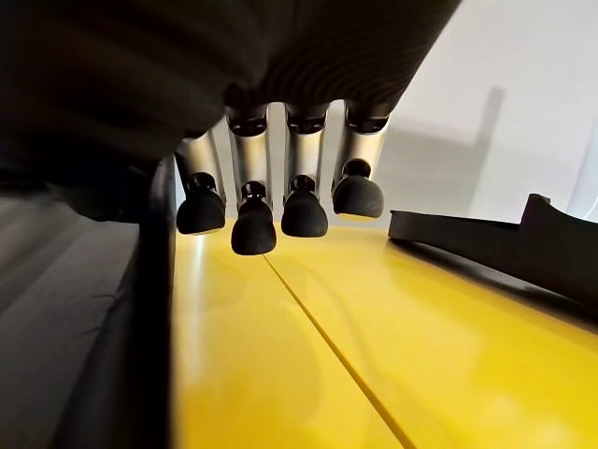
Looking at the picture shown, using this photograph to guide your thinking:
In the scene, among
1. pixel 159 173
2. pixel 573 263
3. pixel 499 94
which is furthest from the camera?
pixel 499 94

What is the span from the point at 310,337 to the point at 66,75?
0.484 feet

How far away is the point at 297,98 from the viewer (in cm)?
7.8

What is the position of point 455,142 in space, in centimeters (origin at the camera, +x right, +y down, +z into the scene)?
(37.4, -21.0, 64.9)

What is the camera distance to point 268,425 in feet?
0.347

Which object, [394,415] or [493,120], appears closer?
[394,415]

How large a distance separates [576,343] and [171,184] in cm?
24.2

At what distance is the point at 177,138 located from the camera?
0.071 meters

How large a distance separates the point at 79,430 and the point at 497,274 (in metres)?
0.360

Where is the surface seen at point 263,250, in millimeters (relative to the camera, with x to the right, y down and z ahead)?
(-9, 5, 122)

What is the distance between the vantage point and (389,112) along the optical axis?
92 mm

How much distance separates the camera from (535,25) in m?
0.610

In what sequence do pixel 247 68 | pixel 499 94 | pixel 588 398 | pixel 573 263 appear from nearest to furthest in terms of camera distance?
pixel 247 68, pixel 588 398, pixel 573 263, pixel 499 94

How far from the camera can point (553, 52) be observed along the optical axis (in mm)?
635

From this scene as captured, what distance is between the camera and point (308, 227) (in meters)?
0.126

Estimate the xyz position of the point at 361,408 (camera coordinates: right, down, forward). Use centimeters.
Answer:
(3.1, 6.8, 11.9)

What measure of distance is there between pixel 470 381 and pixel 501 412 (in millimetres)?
18

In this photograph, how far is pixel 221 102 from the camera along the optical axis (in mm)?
68

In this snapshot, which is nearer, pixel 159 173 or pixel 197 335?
pixel 159 173

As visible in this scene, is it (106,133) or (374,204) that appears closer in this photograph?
(106,133)

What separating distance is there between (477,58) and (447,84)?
0.084 meters

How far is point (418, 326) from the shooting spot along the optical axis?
168 mm

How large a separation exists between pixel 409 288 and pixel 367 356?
101mm
